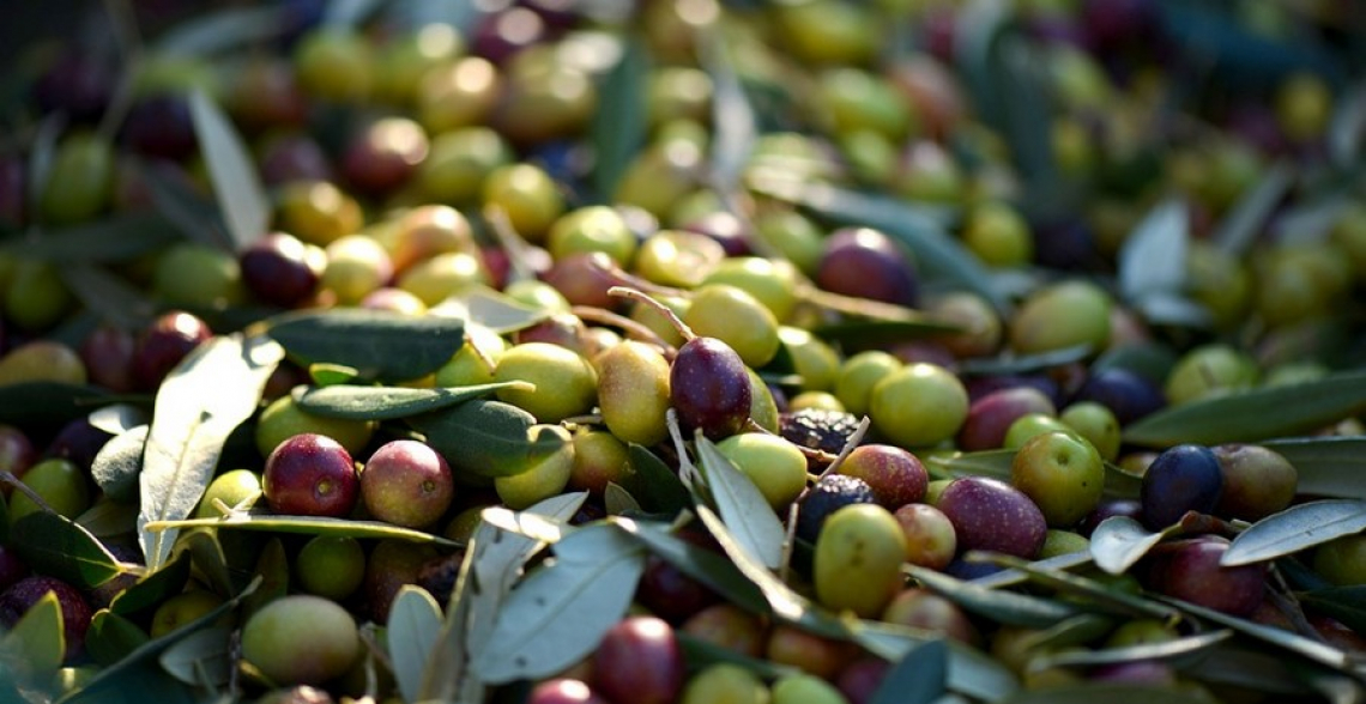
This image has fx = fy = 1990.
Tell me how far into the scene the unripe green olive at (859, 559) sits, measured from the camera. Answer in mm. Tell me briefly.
Roughly 344mm.

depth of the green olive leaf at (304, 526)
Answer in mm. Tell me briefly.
It's 358mm away.

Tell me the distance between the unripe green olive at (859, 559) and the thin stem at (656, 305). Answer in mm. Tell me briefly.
73mm or so.

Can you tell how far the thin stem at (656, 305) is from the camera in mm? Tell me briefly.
Approximately 389mm.

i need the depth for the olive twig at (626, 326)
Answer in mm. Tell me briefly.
It's about 405mm away.

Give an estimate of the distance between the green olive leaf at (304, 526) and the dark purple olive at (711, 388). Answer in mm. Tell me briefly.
Close to 78mm.

